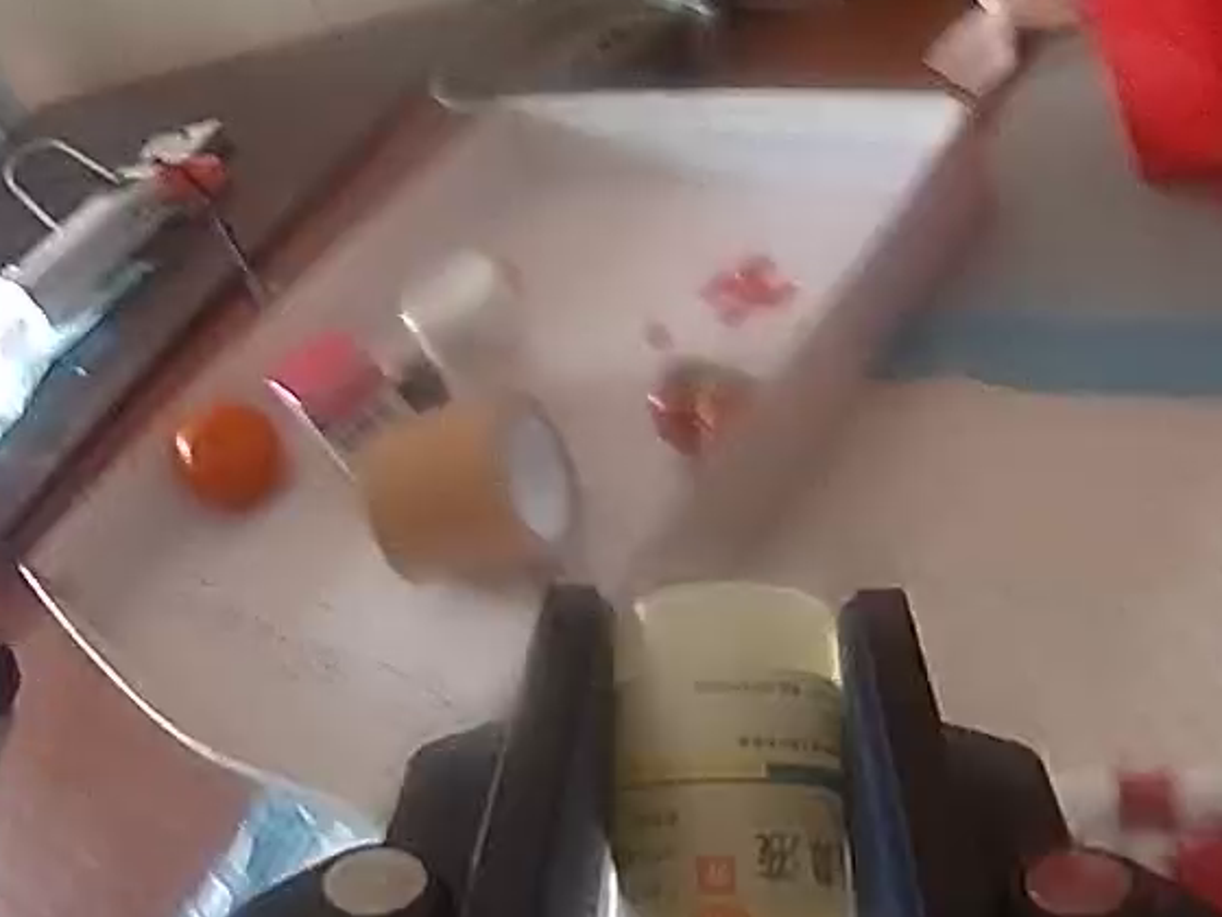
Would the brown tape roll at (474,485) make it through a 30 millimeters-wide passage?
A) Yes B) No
B) No
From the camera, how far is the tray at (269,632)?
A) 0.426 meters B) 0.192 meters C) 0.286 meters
A) 0.426 meters
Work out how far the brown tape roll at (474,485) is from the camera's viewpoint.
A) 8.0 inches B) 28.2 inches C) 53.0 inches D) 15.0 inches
D) 15.0 inches
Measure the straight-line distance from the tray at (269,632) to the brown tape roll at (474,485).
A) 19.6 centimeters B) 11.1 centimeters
B) 11.1 centimeters
